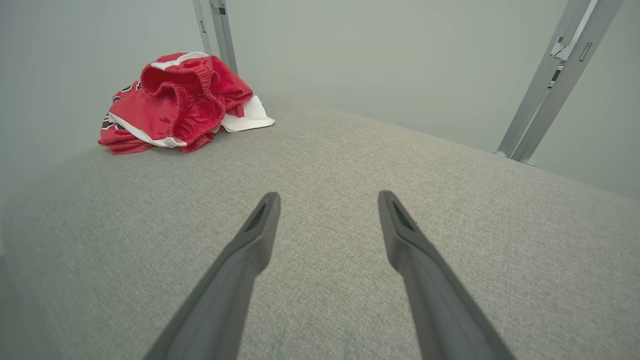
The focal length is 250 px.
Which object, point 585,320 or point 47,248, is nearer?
point 585,320

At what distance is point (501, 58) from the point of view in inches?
20.73

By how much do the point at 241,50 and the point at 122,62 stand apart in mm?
410

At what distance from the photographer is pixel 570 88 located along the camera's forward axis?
1.589 feet

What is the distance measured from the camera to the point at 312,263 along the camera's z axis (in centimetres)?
21.3

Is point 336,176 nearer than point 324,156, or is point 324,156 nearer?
point 336,176

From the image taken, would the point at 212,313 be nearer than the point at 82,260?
Yes

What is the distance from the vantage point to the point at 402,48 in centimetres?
62.8

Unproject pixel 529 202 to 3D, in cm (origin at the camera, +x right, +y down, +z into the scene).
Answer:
(23.5, 2.7, 27.1)

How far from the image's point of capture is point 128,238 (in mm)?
244

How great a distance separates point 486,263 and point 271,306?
18.4cm

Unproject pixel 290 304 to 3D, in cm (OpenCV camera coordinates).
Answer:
(-2.3, 9.7, 18.9)

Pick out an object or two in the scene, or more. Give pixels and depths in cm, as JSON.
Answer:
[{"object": "garment", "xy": [180, 102], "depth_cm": 33.6}]

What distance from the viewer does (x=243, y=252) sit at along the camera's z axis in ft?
0.251

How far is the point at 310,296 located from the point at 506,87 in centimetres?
63.3

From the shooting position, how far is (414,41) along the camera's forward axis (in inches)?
23.72

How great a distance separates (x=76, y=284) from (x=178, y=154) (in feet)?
0.618

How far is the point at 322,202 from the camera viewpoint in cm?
26.7
